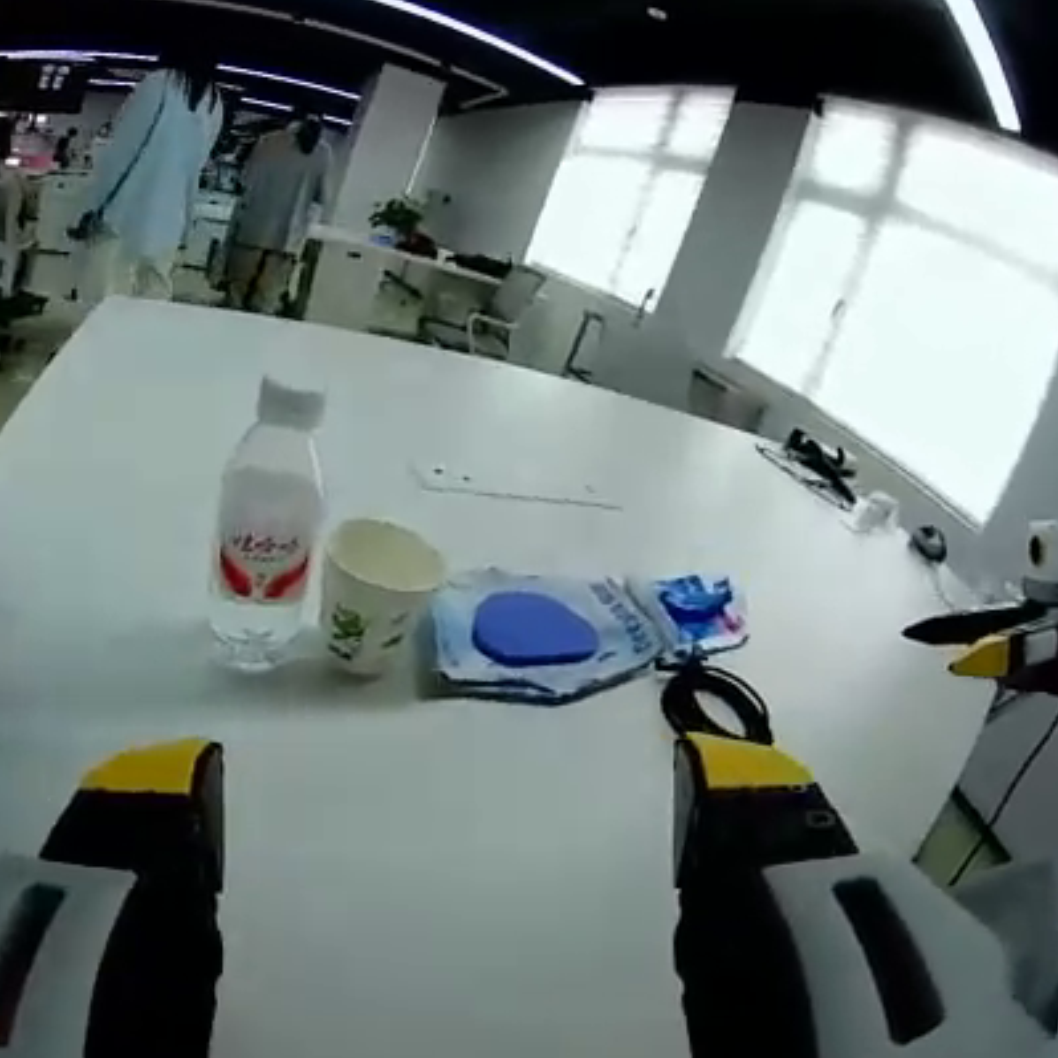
the paper cup @ (383, 579) length estimate = 90 mm
